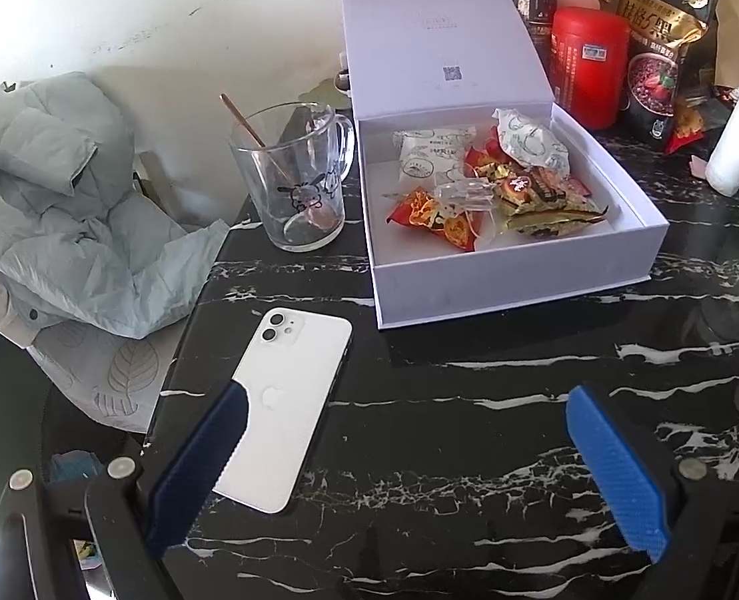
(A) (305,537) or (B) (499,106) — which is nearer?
(A) (305,537)

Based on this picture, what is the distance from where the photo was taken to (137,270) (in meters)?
0.729

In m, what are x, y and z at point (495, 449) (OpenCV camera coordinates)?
(0.071, 0.089, 0.220)

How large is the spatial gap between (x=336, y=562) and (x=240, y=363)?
5.82 inches

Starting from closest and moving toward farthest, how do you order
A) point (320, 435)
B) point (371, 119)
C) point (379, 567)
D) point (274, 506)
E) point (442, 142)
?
1. point (379, 567)
2. point (274, 506)
3. point (320, 435)
4. point (442, 142)
5. point (371, 119)

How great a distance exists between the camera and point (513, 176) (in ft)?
1.034

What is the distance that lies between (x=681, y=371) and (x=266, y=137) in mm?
376

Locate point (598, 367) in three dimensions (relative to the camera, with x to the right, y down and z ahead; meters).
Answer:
(0.151, 0.049, 0.240)

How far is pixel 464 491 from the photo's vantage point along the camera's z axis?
20.8 cm

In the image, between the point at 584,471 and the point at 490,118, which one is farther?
the point at 490,118

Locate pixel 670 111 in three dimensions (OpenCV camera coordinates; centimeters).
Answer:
(36.2, -22.3, 35.8)

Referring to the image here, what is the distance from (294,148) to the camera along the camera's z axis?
0.271 metres

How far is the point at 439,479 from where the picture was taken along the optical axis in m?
0.215

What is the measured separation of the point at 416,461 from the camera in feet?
0.735

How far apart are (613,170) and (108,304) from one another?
725 mm

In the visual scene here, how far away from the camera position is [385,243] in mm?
341

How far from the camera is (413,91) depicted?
387mm

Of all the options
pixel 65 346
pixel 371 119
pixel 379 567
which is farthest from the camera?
pixel 65 346

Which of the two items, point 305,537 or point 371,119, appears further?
point 371,119

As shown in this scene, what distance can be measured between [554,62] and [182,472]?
1.767 feet

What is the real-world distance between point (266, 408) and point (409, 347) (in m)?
0.104

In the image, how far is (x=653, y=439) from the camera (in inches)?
2.86

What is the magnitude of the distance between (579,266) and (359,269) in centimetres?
17.0
